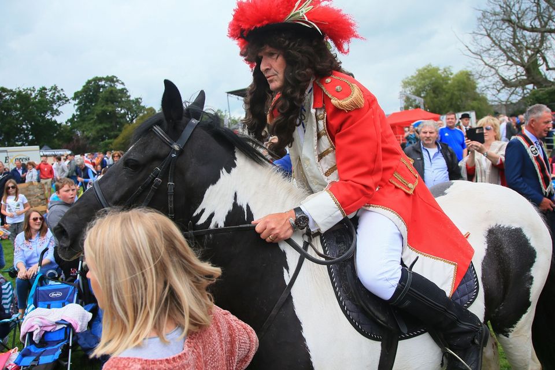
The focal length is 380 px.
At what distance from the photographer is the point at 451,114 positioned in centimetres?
788

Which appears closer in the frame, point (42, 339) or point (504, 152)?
point (42, 339)

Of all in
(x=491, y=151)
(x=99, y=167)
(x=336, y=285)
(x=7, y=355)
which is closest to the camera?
(x=336, y=285)

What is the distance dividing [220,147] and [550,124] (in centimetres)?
405

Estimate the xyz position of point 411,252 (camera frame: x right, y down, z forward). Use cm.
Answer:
(74, 37, 209)

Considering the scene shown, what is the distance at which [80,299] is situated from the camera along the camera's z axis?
4.49 m

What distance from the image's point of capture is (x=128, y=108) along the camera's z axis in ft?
204

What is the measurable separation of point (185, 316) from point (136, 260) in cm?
25

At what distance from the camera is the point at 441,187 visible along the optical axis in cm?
332

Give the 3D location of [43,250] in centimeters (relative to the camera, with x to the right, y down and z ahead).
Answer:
(-306, 85, 496)

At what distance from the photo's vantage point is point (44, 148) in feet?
146

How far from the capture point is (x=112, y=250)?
49.2 inches

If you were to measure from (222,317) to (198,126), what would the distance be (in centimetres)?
103

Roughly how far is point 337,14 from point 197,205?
1.26m

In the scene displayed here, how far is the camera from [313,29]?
2.04 metres

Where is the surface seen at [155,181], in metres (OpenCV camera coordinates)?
(-0.62, -0.02, 1.91)

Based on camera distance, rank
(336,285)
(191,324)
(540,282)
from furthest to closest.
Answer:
(540,282) > (336,285) > (191,324)

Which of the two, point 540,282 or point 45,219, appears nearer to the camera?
point 540,282

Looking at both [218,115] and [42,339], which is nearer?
[218,115]

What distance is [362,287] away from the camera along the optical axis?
195 centimetres

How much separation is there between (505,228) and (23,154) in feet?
93.7

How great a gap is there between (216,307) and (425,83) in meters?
65.0

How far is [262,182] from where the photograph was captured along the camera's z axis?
2076 millimetres
